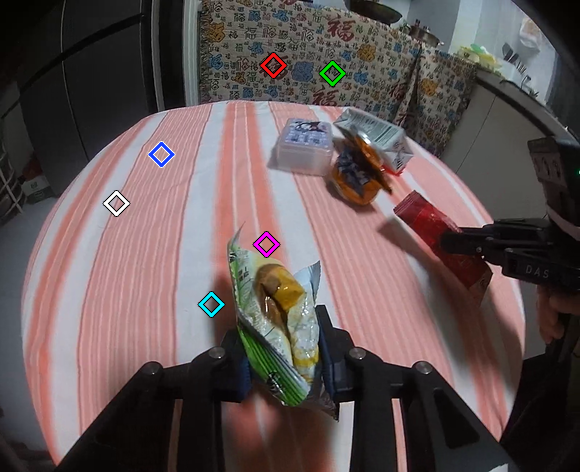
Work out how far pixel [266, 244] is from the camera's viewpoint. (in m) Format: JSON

{"value_m": 0.160}

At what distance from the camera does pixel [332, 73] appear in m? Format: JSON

{"value_m": 0.684}

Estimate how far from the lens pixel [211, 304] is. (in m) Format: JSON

{"value_m": 0.128}

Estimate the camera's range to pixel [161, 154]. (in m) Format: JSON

{"value_m": 0.214}

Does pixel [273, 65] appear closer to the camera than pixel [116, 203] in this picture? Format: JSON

{"value": false}

